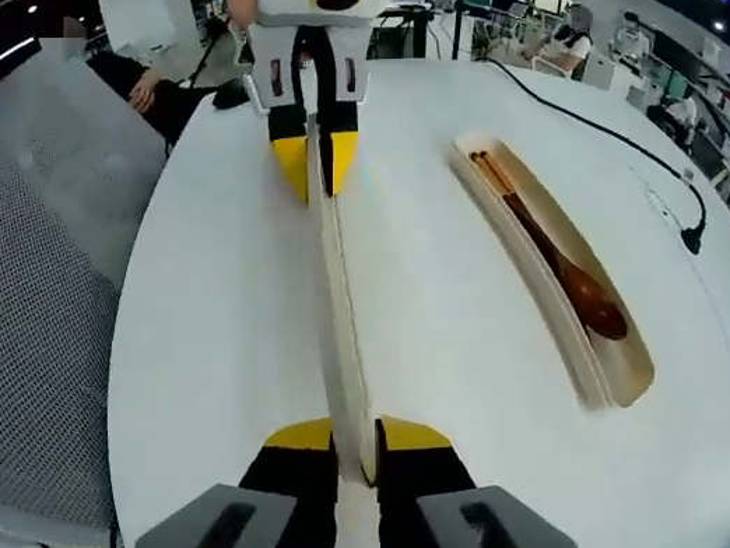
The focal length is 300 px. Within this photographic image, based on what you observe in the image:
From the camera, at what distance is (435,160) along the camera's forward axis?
0.816 feet

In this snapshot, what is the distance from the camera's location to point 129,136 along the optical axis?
25.2 cm

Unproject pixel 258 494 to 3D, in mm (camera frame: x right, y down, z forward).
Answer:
(-25, 51, 52)

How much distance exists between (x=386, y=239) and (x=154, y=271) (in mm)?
180

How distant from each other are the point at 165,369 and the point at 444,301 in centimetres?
17.6

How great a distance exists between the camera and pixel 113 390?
134 millimetres

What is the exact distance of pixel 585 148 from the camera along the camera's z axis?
28.6 cm

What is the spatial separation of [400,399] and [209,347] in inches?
4.48

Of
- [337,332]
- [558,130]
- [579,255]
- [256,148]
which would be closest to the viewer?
[337,332]

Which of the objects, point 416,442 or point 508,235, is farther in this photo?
point 508,235

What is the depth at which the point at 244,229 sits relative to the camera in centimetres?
20.7

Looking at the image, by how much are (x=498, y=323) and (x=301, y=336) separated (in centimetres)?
11.3

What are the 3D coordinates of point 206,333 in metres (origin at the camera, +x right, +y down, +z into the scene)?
(-0.097, 0.036, 0.160)

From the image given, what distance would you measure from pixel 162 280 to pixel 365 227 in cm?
15.7

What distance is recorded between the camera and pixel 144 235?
21.5 cm

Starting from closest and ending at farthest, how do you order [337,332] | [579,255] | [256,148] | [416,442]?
[416,442] → [337,332] → [579,255] → [256,148]

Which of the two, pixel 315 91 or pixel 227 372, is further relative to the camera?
pixel 315 91

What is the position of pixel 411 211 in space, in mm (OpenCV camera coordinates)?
(34, -45, 210)

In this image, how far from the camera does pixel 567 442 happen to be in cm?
11.4

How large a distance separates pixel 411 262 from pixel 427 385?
7.7 cm

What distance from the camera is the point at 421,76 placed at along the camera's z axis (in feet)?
1.316

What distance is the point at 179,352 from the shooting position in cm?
15.2

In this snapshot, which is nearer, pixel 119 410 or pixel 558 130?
pixel 119 410
